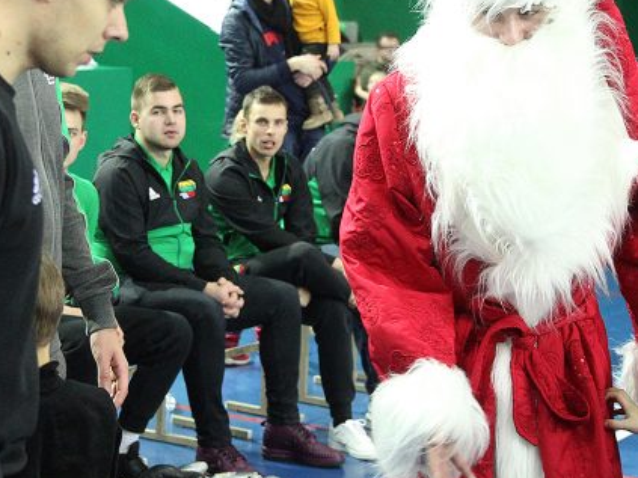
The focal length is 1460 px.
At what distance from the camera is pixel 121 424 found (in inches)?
192

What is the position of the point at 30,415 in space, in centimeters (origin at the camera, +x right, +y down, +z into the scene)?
(-35, 22, 179)

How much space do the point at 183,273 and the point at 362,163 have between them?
2709 mm

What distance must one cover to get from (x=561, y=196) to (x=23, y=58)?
112 centimetres

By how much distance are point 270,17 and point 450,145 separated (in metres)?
5.55

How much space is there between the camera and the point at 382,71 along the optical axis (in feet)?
26.8

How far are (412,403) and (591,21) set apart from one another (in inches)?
30.5

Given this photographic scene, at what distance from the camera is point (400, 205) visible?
261 centimetres

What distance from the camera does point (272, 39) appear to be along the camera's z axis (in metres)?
7.92

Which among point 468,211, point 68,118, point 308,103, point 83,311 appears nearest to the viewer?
point 468,211

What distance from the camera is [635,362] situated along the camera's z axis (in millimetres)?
2839

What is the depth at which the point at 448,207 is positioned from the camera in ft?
8.34

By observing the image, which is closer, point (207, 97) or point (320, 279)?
point (320, 279)

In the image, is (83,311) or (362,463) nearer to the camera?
(83,311)

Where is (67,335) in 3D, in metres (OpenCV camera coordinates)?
(-0.78, 0.30, 4.51)

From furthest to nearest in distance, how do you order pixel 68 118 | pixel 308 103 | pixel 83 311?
pixel 308 103 > pixel 68 118 > pixel 83 311

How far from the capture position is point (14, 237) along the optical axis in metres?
1.69

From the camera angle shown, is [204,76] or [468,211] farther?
[204,76]

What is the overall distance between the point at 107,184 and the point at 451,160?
2.89 m

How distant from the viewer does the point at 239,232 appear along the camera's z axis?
5851 millimetres

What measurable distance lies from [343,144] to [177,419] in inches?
57.2

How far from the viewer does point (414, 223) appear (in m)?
2.62

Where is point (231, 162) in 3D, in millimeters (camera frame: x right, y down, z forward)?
(-345, -303, 5766)
